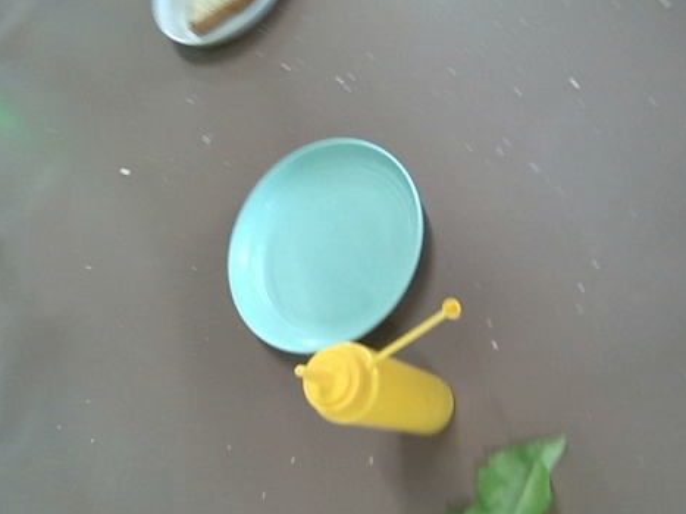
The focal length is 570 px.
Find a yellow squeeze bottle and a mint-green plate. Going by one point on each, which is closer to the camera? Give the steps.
Yellow squeeze bottle: pixel (354, 385), depth ≈ 31.8 cm
Mint-green plate: pixel (325, 243), depth ≈ 52.5 cm
Compare the depths: 31.8 < 52.5
Closer: yellow squeeze bottle
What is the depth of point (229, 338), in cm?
55.9
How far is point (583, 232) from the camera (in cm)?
42.9
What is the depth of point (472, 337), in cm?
45.0
